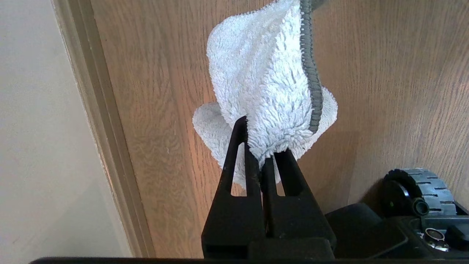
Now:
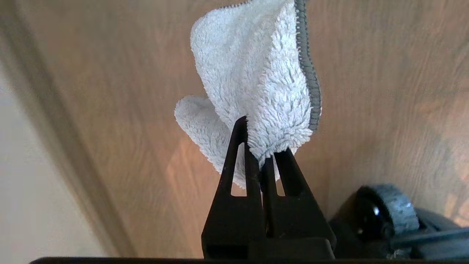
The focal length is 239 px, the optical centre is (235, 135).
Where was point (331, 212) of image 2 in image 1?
[353, 198]
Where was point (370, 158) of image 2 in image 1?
[403, 139]
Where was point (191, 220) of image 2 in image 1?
[205, 184]
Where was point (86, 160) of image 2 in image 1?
[113, 103]
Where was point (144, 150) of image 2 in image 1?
[169, 99]
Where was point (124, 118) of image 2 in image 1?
[154, 62]
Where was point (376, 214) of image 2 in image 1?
[406, 195]
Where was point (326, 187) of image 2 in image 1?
[350, 168]
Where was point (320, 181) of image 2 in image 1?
[344, 159]
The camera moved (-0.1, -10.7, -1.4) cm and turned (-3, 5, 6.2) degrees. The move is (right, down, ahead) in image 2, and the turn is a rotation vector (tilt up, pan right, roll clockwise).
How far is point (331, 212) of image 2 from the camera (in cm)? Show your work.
Match in image 1: (353, 198)
Lens distortion: small
Without the rotation = (353, 198) rotated by (3, -5, -6.2) degrees = (332, 171)
Shift in y = 171 − 212 = -41 px
Pixels from centre = 171 − 135 = 36 px
Depth = (focal length × move down − pixels from centre × move ahead) ÷ shift = (239 × (-10.7) − 36 × (-1.4)) ÷ (-41) = (-2557.3 − (-50.4)) ÷ (-41) = -2506.9 ÷ (-41) = 61.1 cm
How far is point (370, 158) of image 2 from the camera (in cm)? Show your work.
Match in image 1: (403, 139)
Lens distortion: small
Without the rotation = (403, 139) rotated by (3, -5, -6.2) degrees = (373, 110)
Shift in y = 110 − 158 = -48 px
Pixels from centre = 110 − 135 = -25 px
Depth = (focal length × move down − pixels from centre × move ahead) ÷ shift = (239 × (-10.7) − (-25) × (-1.4)) ÷ (-48) = (-2557.3 − 35) ÷ (-48) = -2592.3 ÷ (-48) = 54.0 cm
